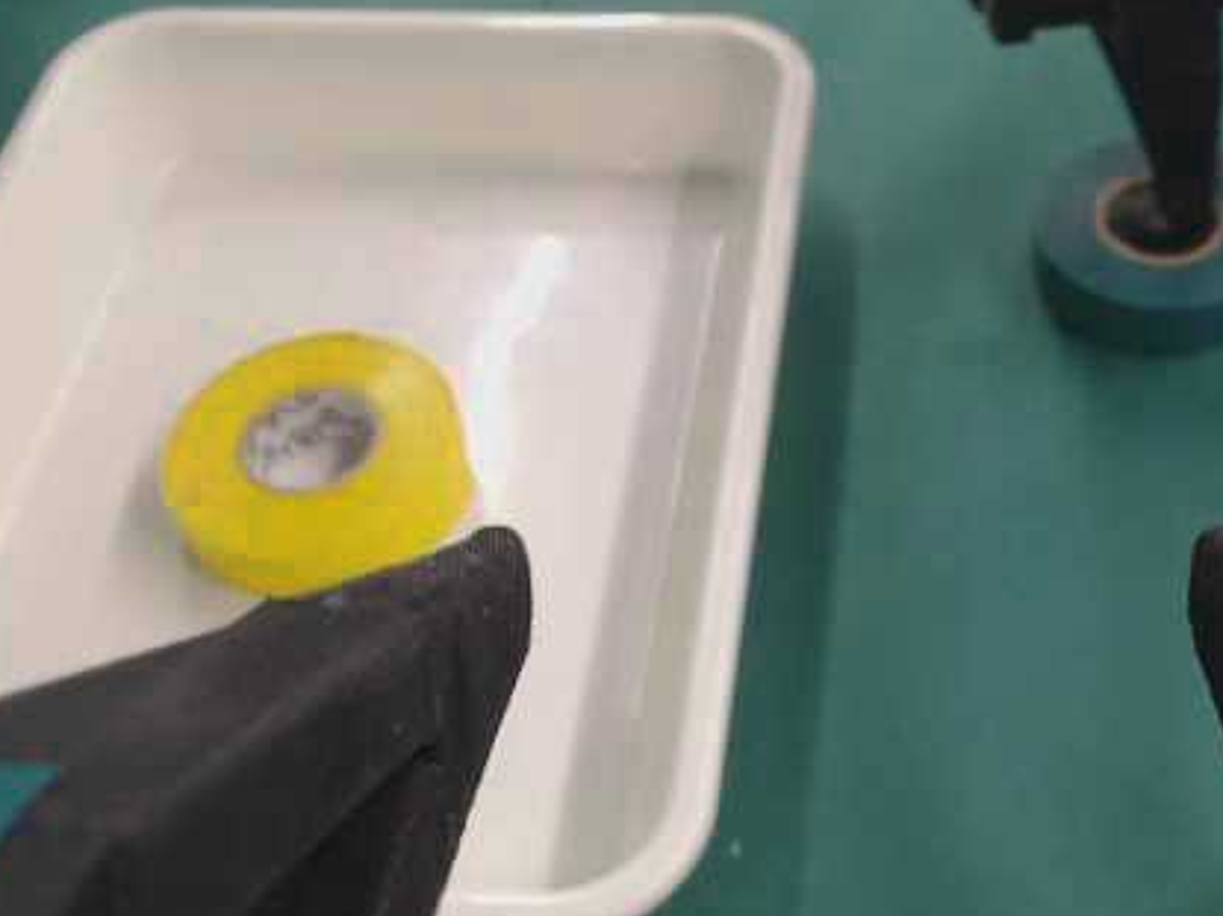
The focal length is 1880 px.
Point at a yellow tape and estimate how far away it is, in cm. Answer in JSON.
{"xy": [313, 475], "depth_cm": 47.5}
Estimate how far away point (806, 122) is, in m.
0.53
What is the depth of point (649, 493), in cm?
49.5
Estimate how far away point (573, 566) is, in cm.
48.0
